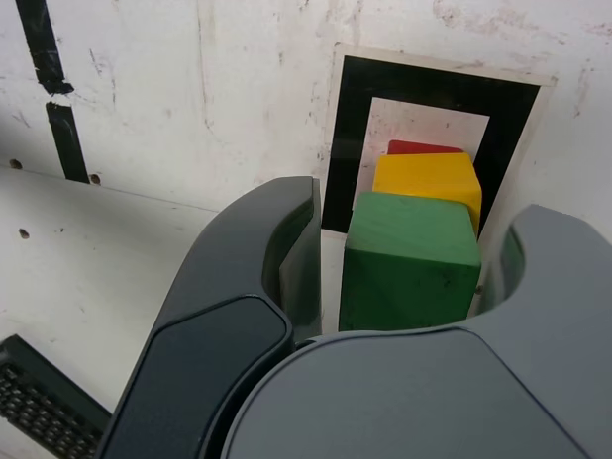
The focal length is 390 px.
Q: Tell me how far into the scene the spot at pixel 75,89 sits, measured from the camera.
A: Around 24.0 cm.
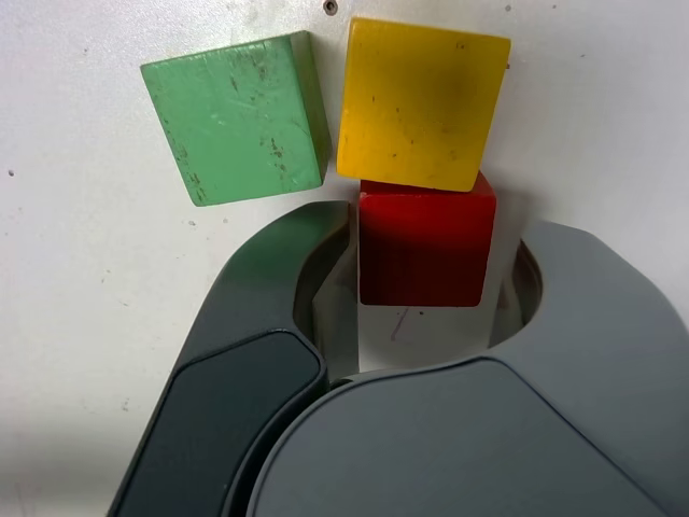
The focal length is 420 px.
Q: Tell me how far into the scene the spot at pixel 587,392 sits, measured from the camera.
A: Around 6.0 cm.
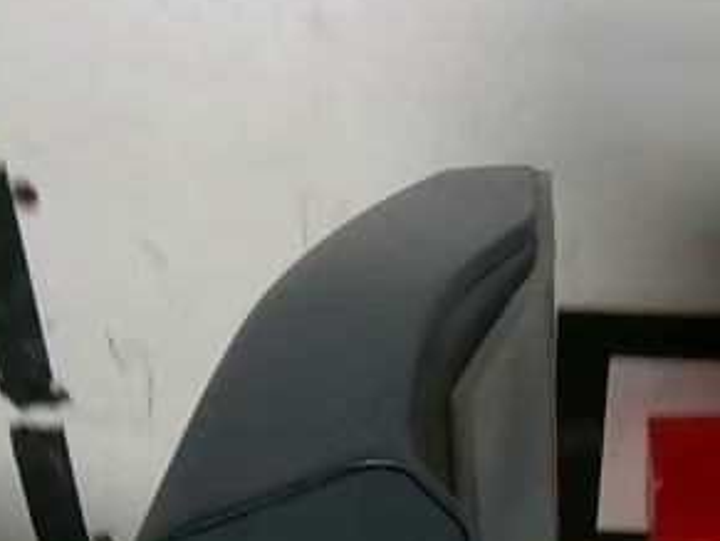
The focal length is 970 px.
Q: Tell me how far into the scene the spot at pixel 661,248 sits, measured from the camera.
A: Around 29.1 cm.
